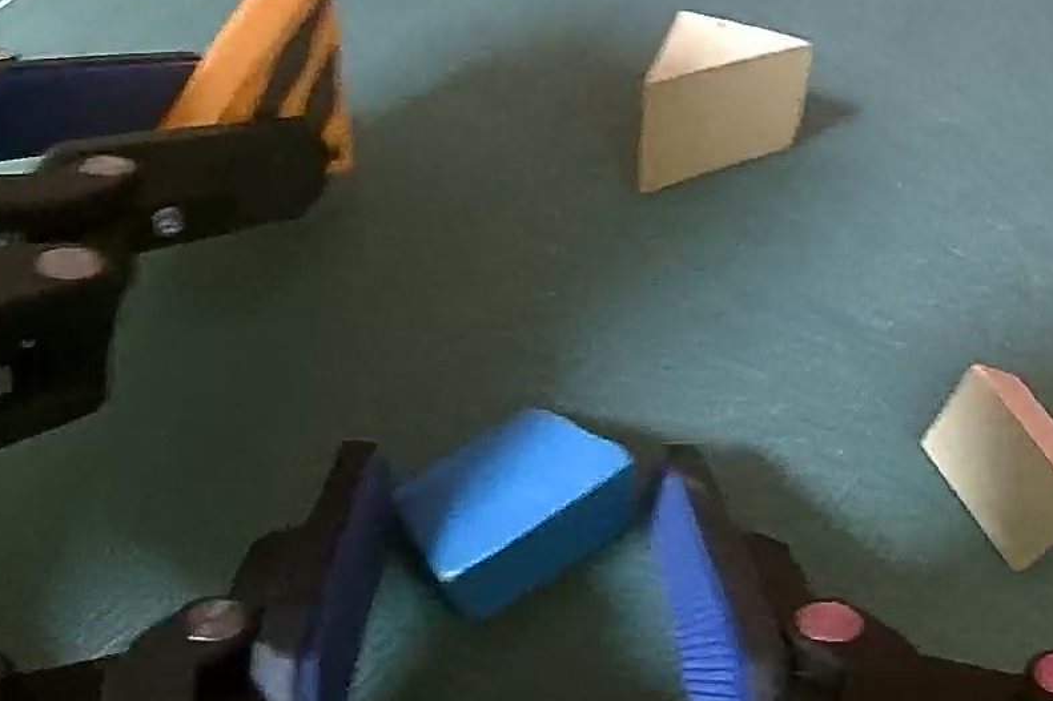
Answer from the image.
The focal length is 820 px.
### Is the white block located at (723, 84) nearer to the camera than the blue block located at (538, 492), or the other way round?
the blue block

### how wide the blue block located at (538, 492) is (mm)? No need to be exact.
~31 millimetres

